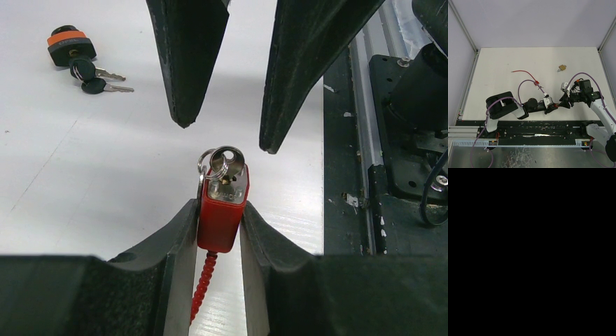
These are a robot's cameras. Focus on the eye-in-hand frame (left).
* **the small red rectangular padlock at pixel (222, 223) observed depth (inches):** 4.4
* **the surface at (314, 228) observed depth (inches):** 8.2
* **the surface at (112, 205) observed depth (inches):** 8.4
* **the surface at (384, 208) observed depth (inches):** 8.6
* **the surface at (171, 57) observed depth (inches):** 3.7
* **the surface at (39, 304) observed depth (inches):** 1.2
